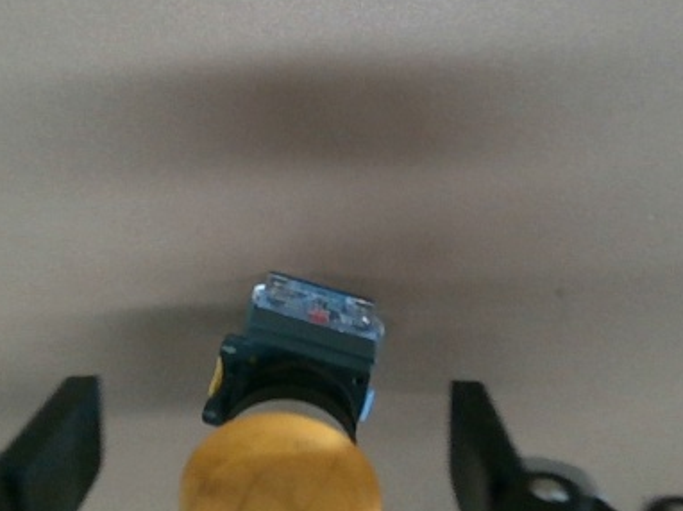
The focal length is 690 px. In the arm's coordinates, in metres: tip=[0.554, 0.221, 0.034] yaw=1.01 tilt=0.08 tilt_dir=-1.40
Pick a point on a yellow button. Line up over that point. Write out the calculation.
Yellow button: at (279, 501)
Where the gripper would land: (280, 406)
Offset right in the image ≈ 0.004 m
Offset up in the image ≈ 0.000 m
Image right, in the arm's axes = (cos(yaw), sin(yaw)) = (cos(1.01), sin(1.01)) = (0.532, 0.847)
Image up, in the arm's axes = (-sin(yaw), cos(yaw)) = (-0.847, 0.532)
Move = offset right × image right + offset up × image up = 0.004 × (0.532, 0.847) + 0.000 × (-0.847, 0.532) = (0.002, 0.003) m
Target = tip + move = (0.554, 0.221) + (0.002, 0.003) = (0.556, 0.224) m
Distance to move = √(0.002² + 0.003²) = 0.004 m
Lined up before moving (within 0.02 m)? 0.004 < 0.02, so yes
